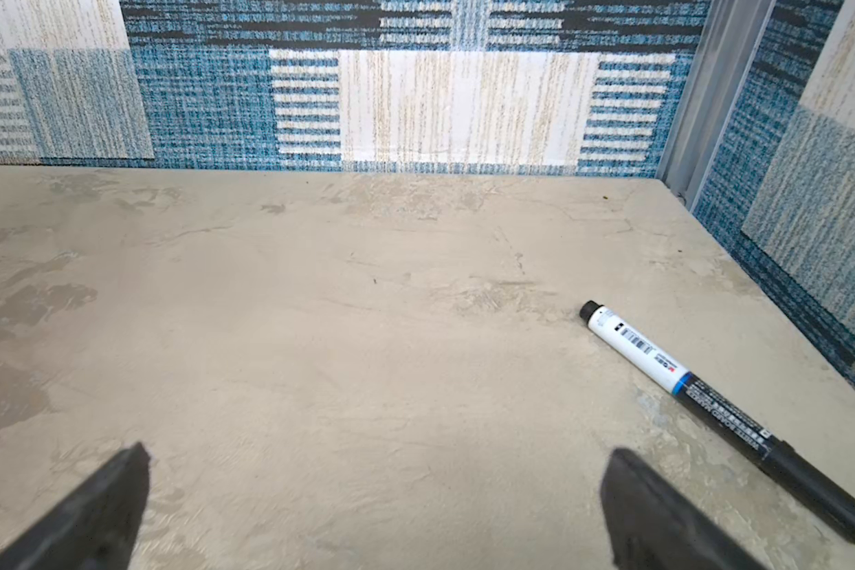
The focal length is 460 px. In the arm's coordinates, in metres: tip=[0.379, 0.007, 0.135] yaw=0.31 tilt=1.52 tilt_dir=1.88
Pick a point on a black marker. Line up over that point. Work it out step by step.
Black marker: at (723, 417)
Spot straight below the gripper: below the image
Gap right in the image ~ 0.178 m
Gap up in the image ~ 0.097 m
Image right, in the arm's axes = (cos(yaw), sin(yaw)) = (cos(0.31), sin(0.31)) = (0.952, 0.305)
Image up, in the arm's axes = (-sin(yaw), cos(yaw)) = (-0.305, 0.952)
Move = gap right * image right + gap up * image up = 0.178 * (0.952, 0.305) + 0.097 * (-0.305, 0.952) = (0.140, 0.147) m
Target = tip + move = (0.379, 0.007) + (0.140, 0.147) = (0.519, 0.154) m
Distance to move = sqrt(0.140**2 + 0.147**2) = 0.203 m
Lined up to begin with (within 0.02 m)? 0.203 >= 0.02, so no
